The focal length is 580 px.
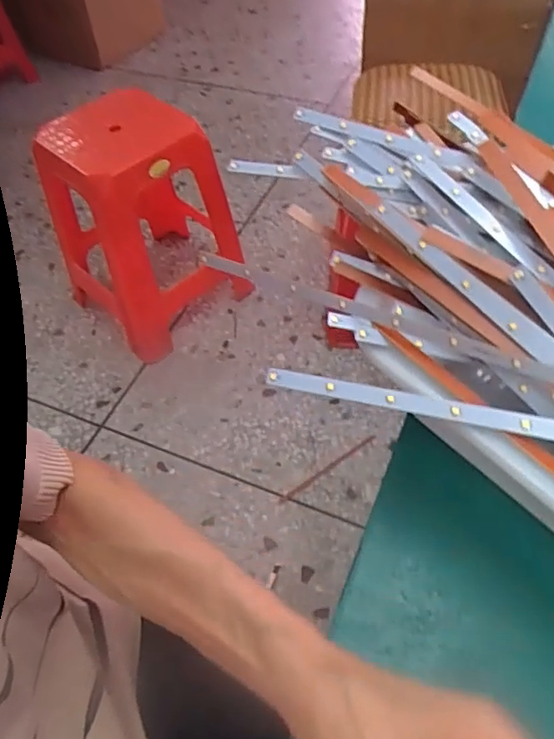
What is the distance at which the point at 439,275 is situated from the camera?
1.055 feet

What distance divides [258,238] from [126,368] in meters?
0.549

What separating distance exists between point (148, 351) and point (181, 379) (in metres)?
0.131

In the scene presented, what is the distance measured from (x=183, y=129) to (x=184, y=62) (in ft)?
5.062

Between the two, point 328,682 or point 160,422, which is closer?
point 328,682

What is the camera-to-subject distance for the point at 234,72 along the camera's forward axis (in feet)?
8.030

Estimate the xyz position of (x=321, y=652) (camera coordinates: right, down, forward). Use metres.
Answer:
(0.019, 0.123, 0.254)

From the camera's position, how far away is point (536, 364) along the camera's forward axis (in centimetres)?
29.2

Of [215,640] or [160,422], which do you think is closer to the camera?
[215,640]

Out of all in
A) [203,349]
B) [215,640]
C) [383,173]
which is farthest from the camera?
[203,349]

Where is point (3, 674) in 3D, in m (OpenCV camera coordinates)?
(-0.159, 0.177, 0.339)

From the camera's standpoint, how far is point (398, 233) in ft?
1.080

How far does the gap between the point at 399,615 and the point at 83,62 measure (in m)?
2.803

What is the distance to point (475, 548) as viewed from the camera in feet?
1.135

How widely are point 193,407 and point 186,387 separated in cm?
6.5

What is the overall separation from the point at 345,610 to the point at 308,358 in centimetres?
109.0

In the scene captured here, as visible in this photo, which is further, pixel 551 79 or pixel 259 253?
pixel 259 253

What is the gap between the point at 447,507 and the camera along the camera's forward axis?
1.185 ft

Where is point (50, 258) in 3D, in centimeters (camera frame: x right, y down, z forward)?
(-67.2, -33.1, 173.4)

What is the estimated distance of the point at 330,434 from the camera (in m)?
1.289

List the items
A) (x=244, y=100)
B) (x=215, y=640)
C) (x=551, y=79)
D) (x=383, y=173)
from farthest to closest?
1. (x=244, y=100)
2. (x=551, y=79)
3. (x=383, y=173)
4. (x=215, y=640)

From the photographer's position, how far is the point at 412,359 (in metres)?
0.321

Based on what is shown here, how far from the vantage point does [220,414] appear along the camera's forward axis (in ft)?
4.382
